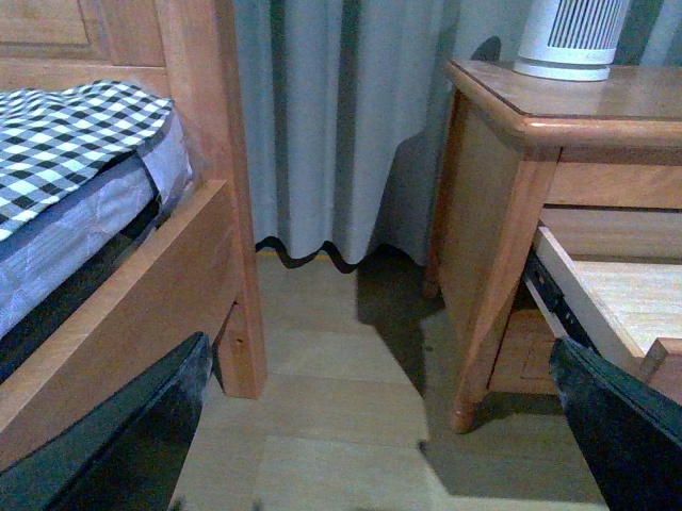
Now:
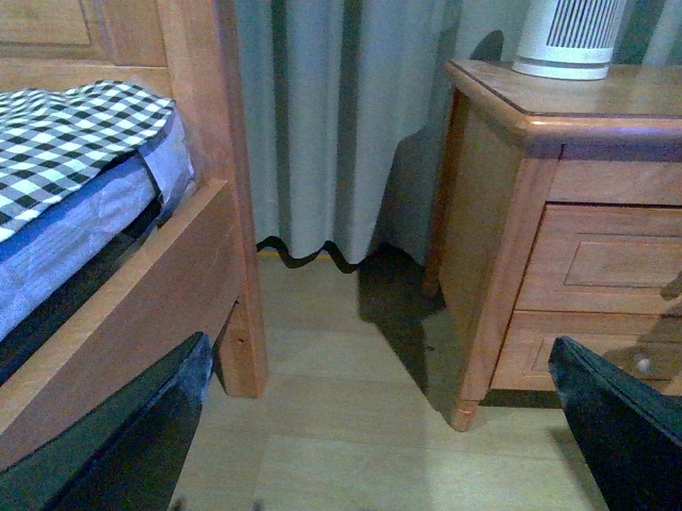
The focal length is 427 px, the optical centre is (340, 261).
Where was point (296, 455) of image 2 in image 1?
[294, 455]
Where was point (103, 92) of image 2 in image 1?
[102, 92]
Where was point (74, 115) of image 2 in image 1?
[71, 115]
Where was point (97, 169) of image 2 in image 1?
[95, 170]
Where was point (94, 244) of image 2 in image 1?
[91, 245]
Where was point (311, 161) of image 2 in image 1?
[310, 161]
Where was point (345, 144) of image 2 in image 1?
[344, 144]
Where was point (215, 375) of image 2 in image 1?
[214, 375]
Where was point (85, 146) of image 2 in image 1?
[83, 146]
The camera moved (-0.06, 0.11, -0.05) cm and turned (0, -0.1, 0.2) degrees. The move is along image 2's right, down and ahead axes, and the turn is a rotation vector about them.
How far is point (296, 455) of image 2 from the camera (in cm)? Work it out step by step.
In image 1: (294, 455)
Lens distortion: small
Corrected for the turn = (294, 455) rotated by (0, 0.1, -0.2) degrees = (295, 455)
Parallax in x = 295 - 296 = -1 px, too small to triangulate
Depth ≈ 61.9 cm
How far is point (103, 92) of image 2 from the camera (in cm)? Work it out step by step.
In image 1: (102, 92)
Lens distortion: small
Corrected for the turn = (102, 92) rotated by (0, 0.1, -0.2) degrees = (102, 93)
Parallax in x = 102 - 103 = -1 px, too small to triangulate
Depth ≈ 41.0 cm
